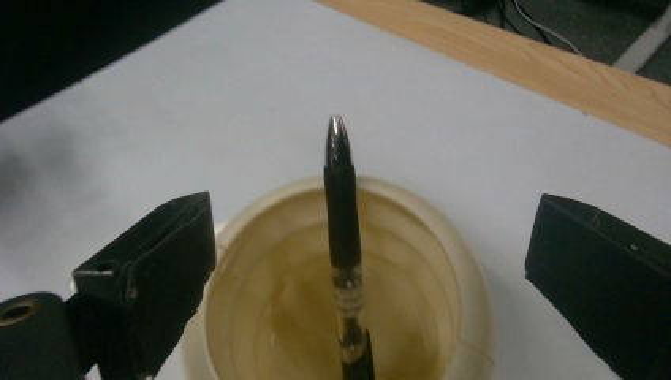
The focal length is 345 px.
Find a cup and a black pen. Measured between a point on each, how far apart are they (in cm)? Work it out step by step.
Cup: pixel (466, 292), depth: about 10.2 cm
Black pen: pixel (342, 230), depth: about 12.4 cm
Offset in the image plane: about 3.9 cm
Depth offset = 12.4 - 10.2 = 2.2 cm
Straight-line distance = sqrt(offset in the image plane^2 + depth offset^2) = sqrt(3.9^2 + 2.2^2) = 4.5 cm
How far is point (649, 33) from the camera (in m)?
1.182
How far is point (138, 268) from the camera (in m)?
0.060
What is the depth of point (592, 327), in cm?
7.2
